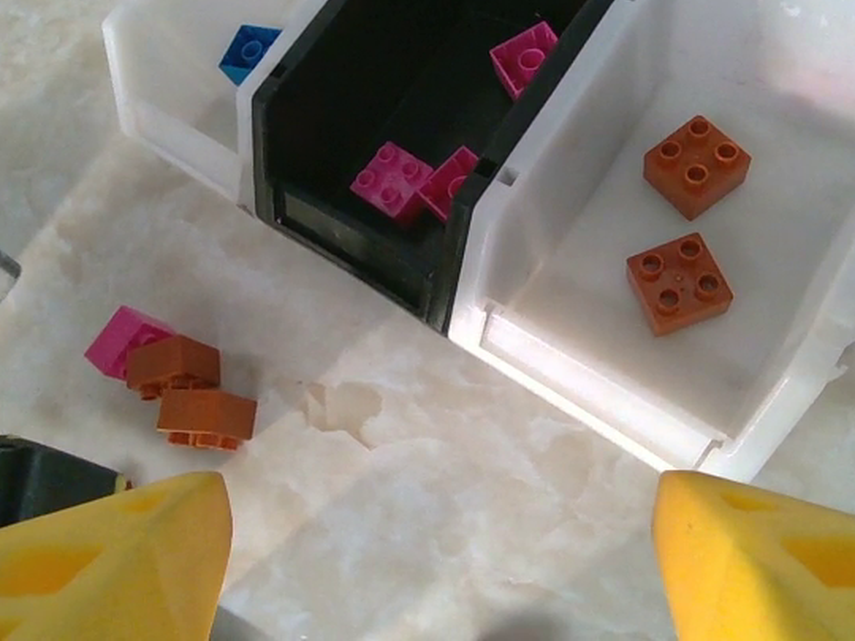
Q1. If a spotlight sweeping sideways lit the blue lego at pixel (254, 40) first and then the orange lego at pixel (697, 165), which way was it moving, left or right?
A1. right

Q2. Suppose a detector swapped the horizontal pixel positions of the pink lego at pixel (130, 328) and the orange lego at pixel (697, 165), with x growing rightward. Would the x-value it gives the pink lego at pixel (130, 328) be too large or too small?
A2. too large

